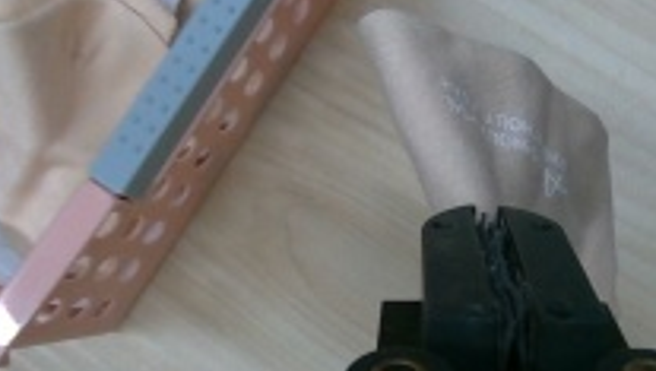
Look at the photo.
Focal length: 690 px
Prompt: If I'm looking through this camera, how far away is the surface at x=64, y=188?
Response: about 9.5 inches

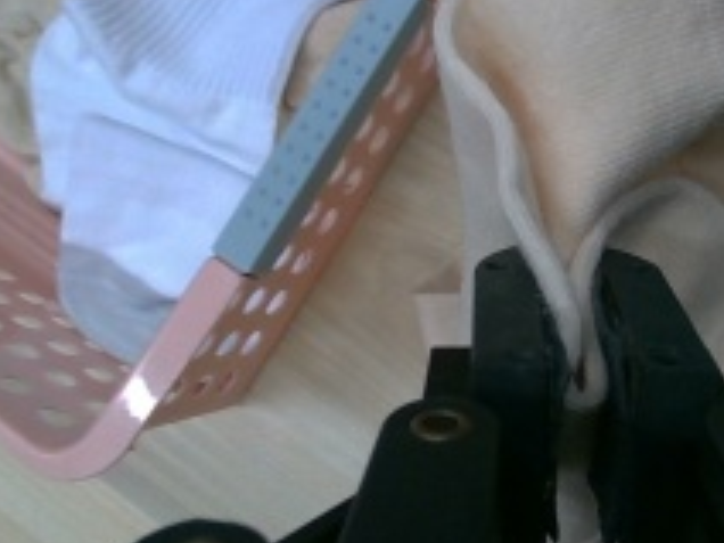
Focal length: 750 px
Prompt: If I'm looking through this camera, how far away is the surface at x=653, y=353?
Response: about 3.0 inches

